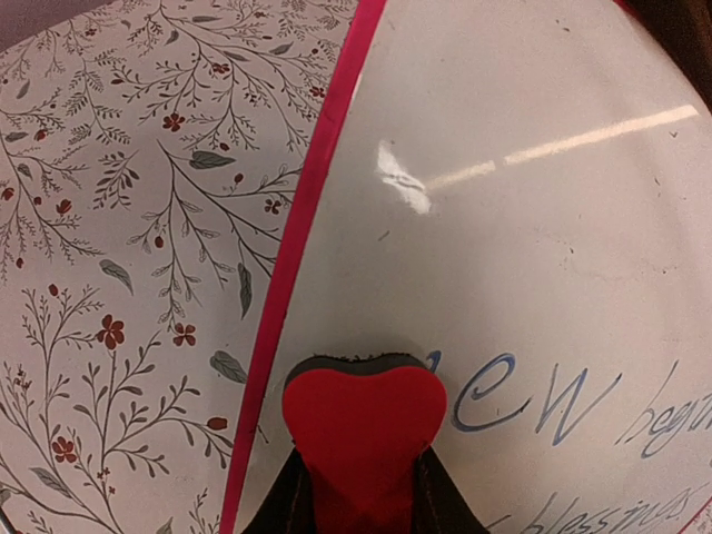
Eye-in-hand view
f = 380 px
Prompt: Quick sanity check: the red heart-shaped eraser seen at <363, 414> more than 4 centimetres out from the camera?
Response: Yes.

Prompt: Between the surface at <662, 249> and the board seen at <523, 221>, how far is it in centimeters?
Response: 6 centimetres.

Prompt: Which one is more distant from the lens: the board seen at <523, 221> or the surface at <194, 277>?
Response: The surface at <194, 277>.

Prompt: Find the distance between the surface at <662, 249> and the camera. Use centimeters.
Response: 9 centimetres.

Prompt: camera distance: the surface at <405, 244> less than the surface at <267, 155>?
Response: Yes.

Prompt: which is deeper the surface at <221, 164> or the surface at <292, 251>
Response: The surface at <221, 164>.

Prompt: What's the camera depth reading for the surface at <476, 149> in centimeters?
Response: 8 centimetres.

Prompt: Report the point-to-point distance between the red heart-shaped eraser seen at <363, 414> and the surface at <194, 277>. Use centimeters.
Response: 17 centimetres.

